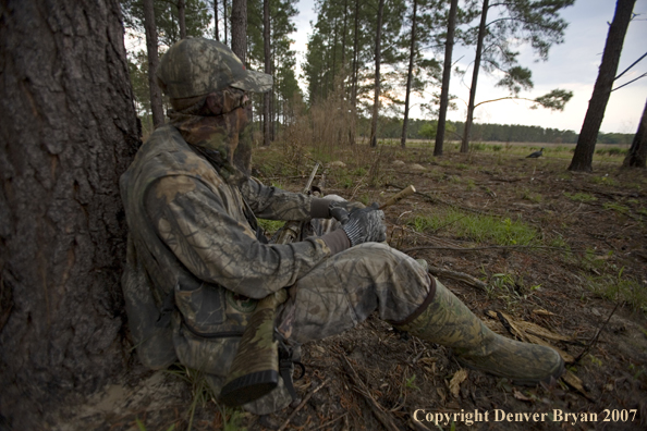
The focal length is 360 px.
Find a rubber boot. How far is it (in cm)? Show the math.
Pixel: (479, 341)
Edges: (416, 310), (556, 378)
Size in the image = sqrt((556 - 416)**2 + (378 - 310)**2) = 156 px
Physical size ~ 37.8 cm
Distance = focal length * physical size / size in the image = 360 * 37.8 / 156 = 87.2 cm
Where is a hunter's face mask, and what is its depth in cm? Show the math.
Pixel: (217, 127)
Edges: (192, 98), (249, 169)
Size in the image = sqrt((249 - 192)**2 + (169 - 98)**2) = 91 px
Physical size ~ 21.2 cm
Distance = focal length * physical size / size in the image = 360 * 21.2 / 91 = 83.9 cm
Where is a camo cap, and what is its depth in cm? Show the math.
Pixel: (206, 70)
Edges: (159, 65), (271, 77)
Size in the image = sqrt((271 - 159)**2 + (77 - 65)**2) = 113 px
Physical size ~ 25.3 cm
Distance = focal length * physical size / size in the image = 360 * 25.3 / 113 = 80.6 cm
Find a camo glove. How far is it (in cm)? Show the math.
Pixel: (366, 225)
Edges: (346, 234), (383, 217)
Size in the image = sqrt((383 - 346)**2 + (234 - 217)**2) = 41 px
Physical size ~ 11.4 cm
Distance = focal length * physical size / size in the image = 360 * 11.4 / 41 = 100.1 cm
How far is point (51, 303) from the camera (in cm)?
71.7
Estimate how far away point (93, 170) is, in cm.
74.4
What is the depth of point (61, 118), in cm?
69.1
